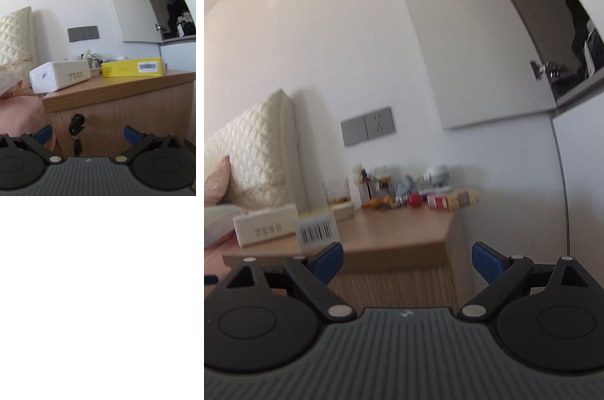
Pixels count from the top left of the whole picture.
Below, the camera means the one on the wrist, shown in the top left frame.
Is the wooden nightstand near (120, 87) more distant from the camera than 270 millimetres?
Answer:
No.
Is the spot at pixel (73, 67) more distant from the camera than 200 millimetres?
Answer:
Yes.
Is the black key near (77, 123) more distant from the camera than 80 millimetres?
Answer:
Yes.
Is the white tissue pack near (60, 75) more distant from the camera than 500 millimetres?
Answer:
No.
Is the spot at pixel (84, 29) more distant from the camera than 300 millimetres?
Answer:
Yes.
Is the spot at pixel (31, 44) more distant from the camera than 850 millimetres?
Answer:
No.
